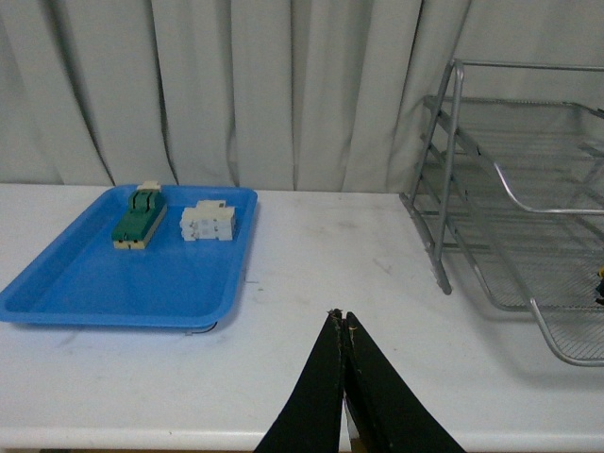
[INFO] deeper of the point at (x=210, y=403) and the point at (x=444, y=54): The point at (x=444, y=54)
[INFO] farther one between the point at (x=591, y=118) and the point at (x=73, y=295): The point at (x=591, y=118)
[INFO] farther one between the point at (x=274, y=103) and the point at (x=189, y=363): The point at (x=274, y=103)
[INFO] distance camera to the point at (x=221, y=141): 642 mm
[INFO] range the point at (x=444, y=54) to the point at (x=274, y=103): 271 mm
